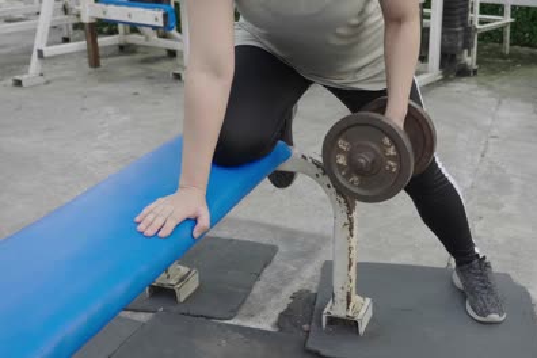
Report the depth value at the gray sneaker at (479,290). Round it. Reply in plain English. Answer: The camera is 9 feet from the gray sneaker at (479,290).
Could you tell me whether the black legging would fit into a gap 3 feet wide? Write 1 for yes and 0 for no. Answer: 1
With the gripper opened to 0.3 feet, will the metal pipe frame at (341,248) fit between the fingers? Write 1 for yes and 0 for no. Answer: 1
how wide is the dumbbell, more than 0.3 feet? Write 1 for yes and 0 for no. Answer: 1
